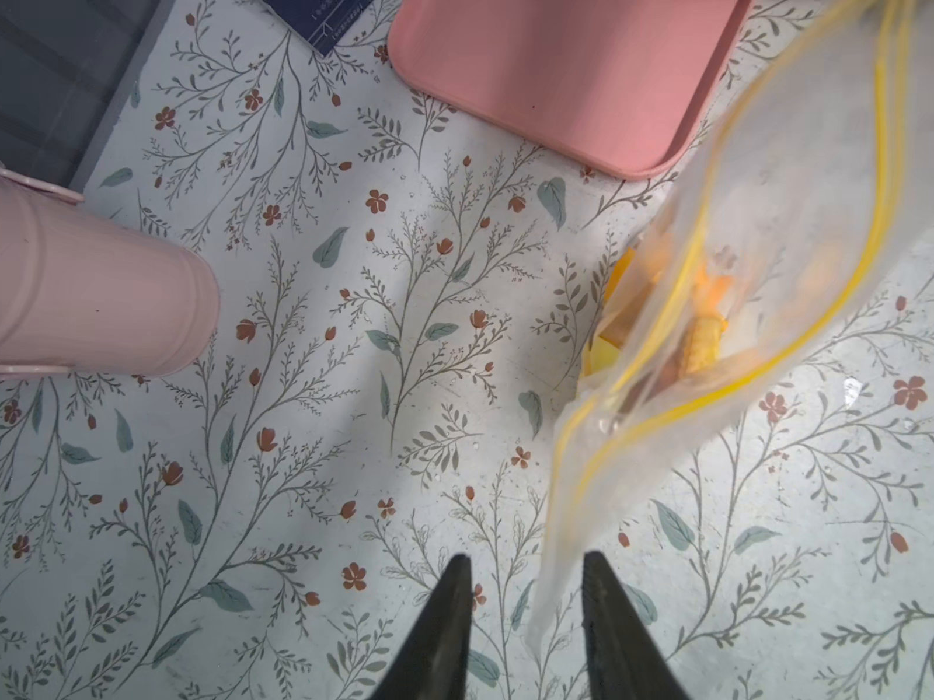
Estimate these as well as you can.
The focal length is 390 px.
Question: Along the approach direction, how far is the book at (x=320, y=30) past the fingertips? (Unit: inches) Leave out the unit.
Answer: 11.6

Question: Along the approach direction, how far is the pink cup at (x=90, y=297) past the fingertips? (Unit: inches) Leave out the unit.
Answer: 5.3

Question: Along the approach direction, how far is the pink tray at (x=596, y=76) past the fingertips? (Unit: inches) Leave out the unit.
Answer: 9.8

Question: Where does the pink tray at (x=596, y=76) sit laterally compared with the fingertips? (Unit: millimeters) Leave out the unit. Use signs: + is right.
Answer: 49

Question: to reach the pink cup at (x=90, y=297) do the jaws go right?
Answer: No.

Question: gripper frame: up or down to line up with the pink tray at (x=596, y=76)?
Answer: up

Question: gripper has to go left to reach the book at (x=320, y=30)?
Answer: Yes.

